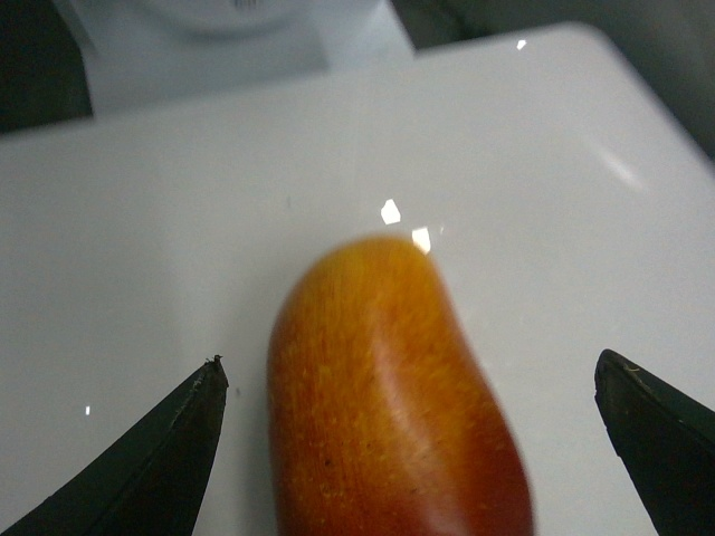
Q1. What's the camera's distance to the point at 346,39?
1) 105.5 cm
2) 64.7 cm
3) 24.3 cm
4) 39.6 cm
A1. 3) 24.3 cm

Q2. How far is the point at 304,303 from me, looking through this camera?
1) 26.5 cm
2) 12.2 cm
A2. 2) 12.2 cm

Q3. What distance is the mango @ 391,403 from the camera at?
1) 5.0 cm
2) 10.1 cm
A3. 2) 10.1 cm

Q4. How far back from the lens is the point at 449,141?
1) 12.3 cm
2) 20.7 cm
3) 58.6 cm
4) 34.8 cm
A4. 2) 20.7 cm

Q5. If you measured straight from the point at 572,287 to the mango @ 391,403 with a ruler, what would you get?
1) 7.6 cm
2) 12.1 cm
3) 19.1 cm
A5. 2) 12.1 cm

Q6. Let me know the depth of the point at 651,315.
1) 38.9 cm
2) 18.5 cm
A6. 2) 18.5 cm

